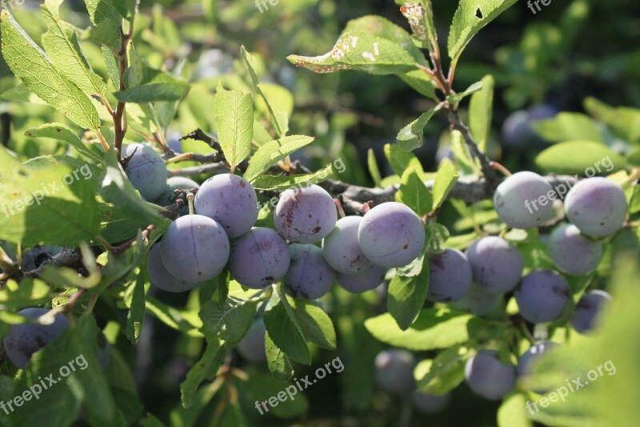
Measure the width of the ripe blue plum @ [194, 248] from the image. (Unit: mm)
15mm
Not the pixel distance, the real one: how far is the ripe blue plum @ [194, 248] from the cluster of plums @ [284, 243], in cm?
2.5cm
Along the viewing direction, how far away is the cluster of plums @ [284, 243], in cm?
20.5cm
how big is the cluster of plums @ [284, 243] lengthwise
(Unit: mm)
60mm
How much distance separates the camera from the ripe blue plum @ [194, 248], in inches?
7.4in
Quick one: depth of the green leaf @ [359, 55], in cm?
21.2cm
